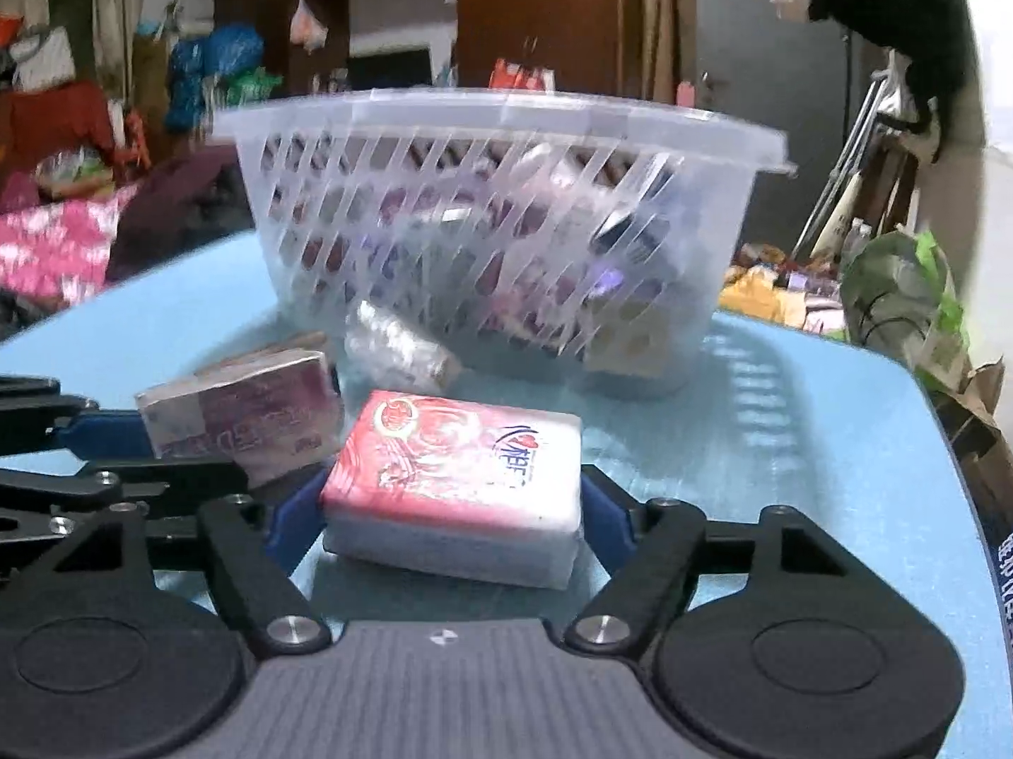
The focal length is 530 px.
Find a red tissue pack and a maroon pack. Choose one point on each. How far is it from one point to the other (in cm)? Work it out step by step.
Red tissue pack: at (458, 479), depth: about 12.3 cm
Maroon pack: at (245, 422), depth: about 16.4 cm
Gap across the image: about 7.0 cm
Depth gap = 16.4 - 12.3 = 4.1 cm
Distance = sqrt(gap across the image^2 + depth gap^2) = sqrt(7.0^2 + 4.1^2) = 8.1 cm
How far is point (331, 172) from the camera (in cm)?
23.0
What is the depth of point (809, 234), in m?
1.405
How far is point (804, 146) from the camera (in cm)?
190.7
